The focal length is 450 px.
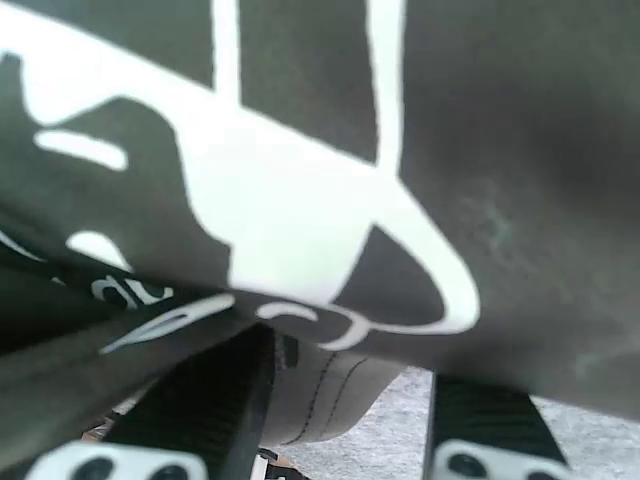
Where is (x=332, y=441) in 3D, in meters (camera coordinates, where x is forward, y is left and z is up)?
(0.212, -0.001, -0.094)

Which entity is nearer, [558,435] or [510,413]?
[510,413]

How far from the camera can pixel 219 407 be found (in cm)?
8.9

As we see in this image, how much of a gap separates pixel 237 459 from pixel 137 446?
1.9 centimetres

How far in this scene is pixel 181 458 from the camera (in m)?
0.073

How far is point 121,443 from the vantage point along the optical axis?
0.076m

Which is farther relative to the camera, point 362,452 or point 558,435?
point 362,452

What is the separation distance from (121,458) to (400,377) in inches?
3.94

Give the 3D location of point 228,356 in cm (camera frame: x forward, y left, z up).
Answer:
(10.5, 2.4, -2.7)

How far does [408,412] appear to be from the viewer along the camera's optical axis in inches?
6.90

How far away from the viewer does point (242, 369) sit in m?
0.102

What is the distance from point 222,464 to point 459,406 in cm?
4.6

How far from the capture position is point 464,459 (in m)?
0.075

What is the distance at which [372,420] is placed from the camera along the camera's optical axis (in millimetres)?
186

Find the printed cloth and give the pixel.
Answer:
(450, 149)

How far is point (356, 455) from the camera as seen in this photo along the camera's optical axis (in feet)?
0.737

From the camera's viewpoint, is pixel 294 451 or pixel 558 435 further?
pixel 294 451
